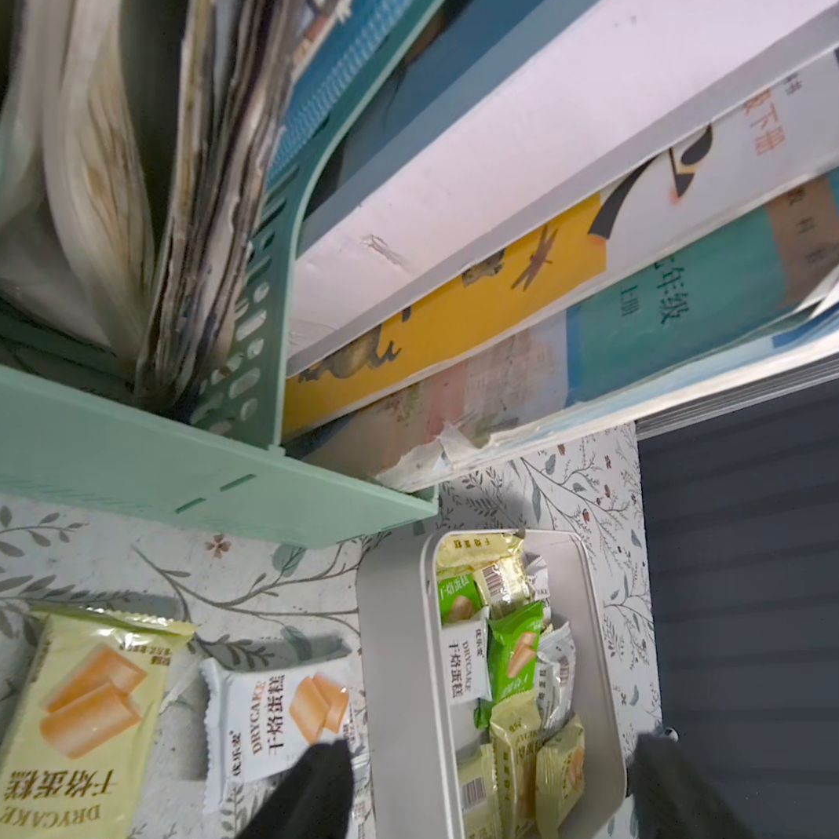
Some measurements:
To measure how far the yellow packet at column 71, row 766 is from the gripper, holding the tape's zero end at the yellow packet at column 71, row 766, which way would the tape run as seen from the camera, right or left?
a) right b) left
a
From the camera's view, does the white packet at column 279, row 710 add to the count of things on the gripper's left side?
a) yes b) no
a
Someone faces the lens and wants the white packet at column 279, row 710. Starting from the yellow packet at column 71, row 766, which way should they reach, their right or left?
a) left b) right
a
